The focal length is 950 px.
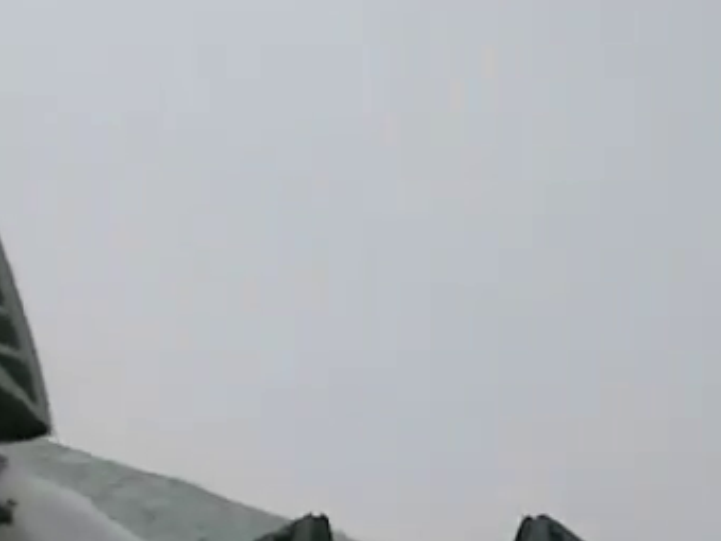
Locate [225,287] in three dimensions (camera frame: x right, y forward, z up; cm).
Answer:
(-7.9, 56.0, -1.0)

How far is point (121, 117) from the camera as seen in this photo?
1.843 ft

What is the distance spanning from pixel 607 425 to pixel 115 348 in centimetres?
30.7

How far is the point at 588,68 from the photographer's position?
0.450 m

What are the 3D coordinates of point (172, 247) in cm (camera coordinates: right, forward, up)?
(-11.1, 56.9, 1.3)

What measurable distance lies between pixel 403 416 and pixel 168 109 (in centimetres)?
21.7

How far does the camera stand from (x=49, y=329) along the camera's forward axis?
0.620 metres

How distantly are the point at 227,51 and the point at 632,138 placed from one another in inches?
8.60

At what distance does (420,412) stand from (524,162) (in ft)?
0.490

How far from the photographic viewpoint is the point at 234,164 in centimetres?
54.0

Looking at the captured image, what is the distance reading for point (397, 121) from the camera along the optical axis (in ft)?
1.624

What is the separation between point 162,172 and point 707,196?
0.980 ft

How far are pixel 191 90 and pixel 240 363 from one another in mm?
158

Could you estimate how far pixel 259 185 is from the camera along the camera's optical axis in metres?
0.536

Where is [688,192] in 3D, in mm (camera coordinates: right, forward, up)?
(151, 442, 36)

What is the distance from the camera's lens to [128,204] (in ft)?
1.887

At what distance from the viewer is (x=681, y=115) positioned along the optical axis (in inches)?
17.24

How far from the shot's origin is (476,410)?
0.511m
